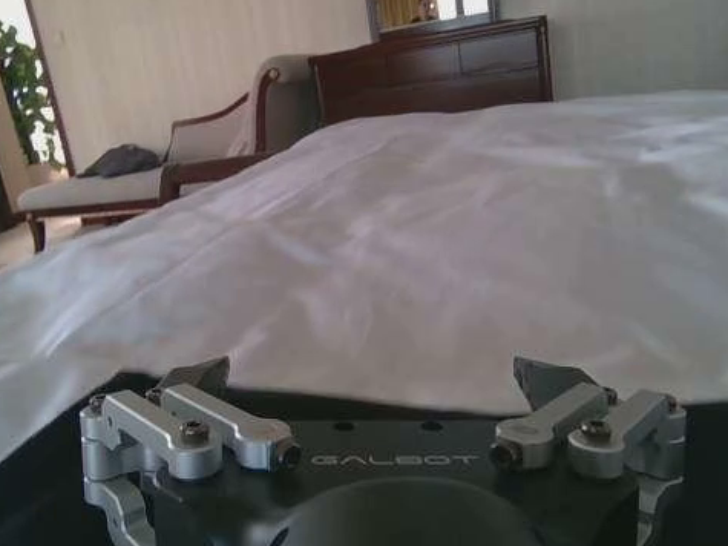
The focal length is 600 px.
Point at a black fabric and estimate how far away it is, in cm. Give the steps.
Position in the image: (124, 158)
Opposite edges: (87, 167), (155, 153)
Size in the image = sqrt((155 - 87)^2 + (167 - 153)^2) = 69 px
Physical size ≈ 44.0 cm
Depth = focal length * physical size / size in the image = 600 * 44.0 / 69 = 382.6 cm
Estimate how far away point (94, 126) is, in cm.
414.8
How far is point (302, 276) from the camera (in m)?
0.447
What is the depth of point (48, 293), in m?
0.496
